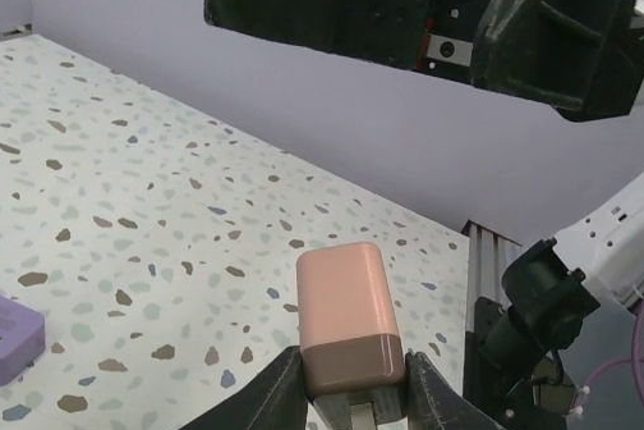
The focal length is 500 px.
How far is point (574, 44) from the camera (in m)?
0.164
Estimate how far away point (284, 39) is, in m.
0.171
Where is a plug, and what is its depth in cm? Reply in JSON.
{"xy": [348, 328], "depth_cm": 13.1}
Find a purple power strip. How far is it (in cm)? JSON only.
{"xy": [5, 332], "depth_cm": 34.1}
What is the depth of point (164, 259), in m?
0.493
